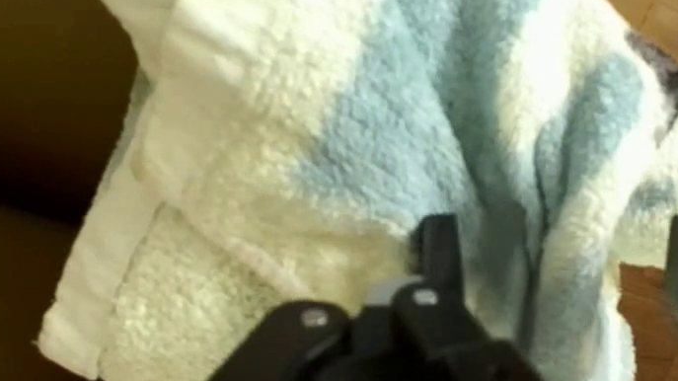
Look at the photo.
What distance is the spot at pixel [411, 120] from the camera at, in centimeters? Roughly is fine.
about 15 cm
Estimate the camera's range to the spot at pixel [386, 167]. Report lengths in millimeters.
about 152 mm
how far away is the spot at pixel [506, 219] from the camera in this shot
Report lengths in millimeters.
about 158 mm
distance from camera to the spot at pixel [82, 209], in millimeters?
about 472 mm
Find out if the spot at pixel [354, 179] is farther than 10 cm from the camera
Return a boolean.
true
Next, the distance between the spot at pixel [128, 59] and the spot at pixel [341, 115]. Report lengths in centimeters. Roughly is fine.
about 30 cm
